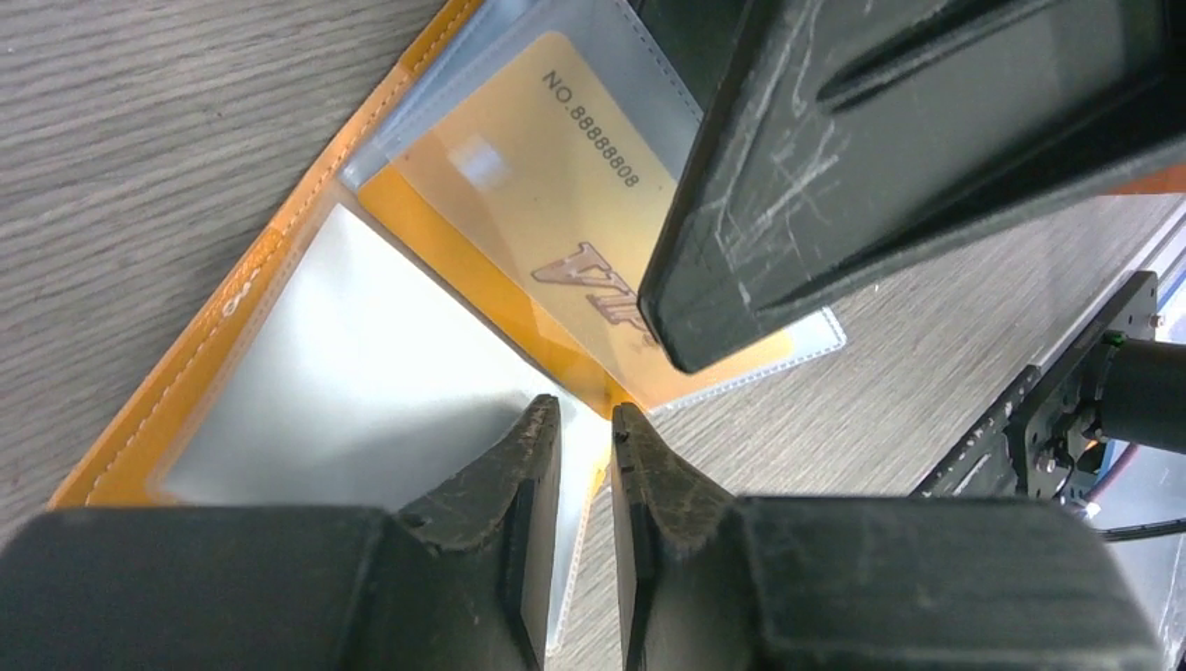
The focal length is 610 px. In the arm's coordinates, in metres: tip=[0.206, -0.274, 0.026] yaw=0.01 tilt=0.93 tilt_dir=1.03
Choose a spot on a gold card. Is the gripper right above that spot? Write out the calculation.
Gold card: at (560, 182)
Spot straight below the gripper: (582, 411)
Gap right in the image ≈ -0.015 m
Gap up in the image ≈ 0.052 m
Image right, in the arm's axes = (cos(yaw), sin(yaw)) = (cos(0.01), sin(0.01)) = (1.000, 0.010)
Image up, in the arm's axes = (-sin(yaw), cos(yaw)) = (-0.010, 1.000)
Move = gap right × image right + gap up × image up = -0.015 × (1.000, 0.010) + 0.052 × (-0.010, 1.000) = (-0.016, 0.052) m
New position = tip + move = (0.206, -0.274) + (-0.016, 0.052) = (0.190, -0.222) m
Distance to move = √((-0.016)² + 0.052²) = 0.054 m
Lined up (within 0.02 m)? 0.054 ≥ 0.02, so no
